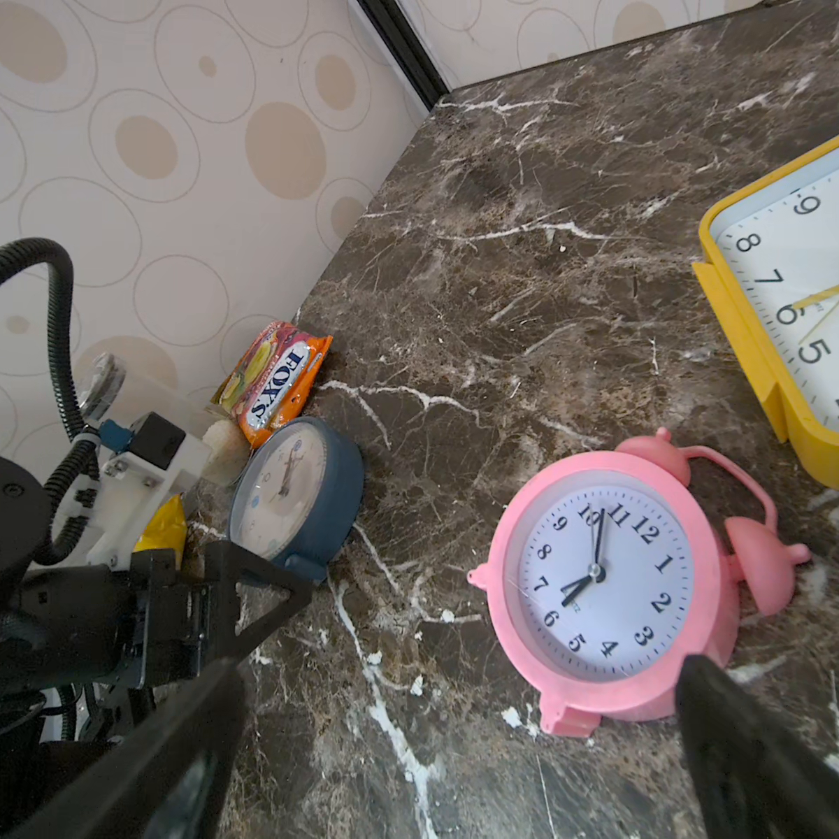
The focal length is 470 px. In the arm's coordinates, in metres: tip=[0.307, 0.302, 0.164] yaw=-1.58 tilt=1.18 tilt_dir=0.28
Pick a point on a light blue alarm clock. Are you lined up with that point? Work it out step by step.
Light blue alarm clock: pixel (299, 491)
Spot straight below the gripper: (664, 737)
Gap right in the picture ≈ -0.234 m
Gap up in the picture ≈ 0.159 m
Picture right, in the arm's axes = (cos(yaw), sin(yaw)) = (cos(-1.58), sin(-1.58)) = (-0.009, -1.000)
Picture up, in the arm's axes = (-sin(yaw), cos(yaw)) = (1.000, -0.009)
Move = gap right × picture right + gap up × picture up = -0.234 × (-0.009, -1.000) + 0.159 × (1.000, -0.009) = (0.161, 0.233) m
Target = tip + move = (0.307, 0.302) + (0.161, 0.233) = (0.468, 0.535) m
Length of the move = √(0.161² + 0.233²) = 0.283 m
Lined up (within 0.02 m)? 0.283 ≥ 0.02, so no
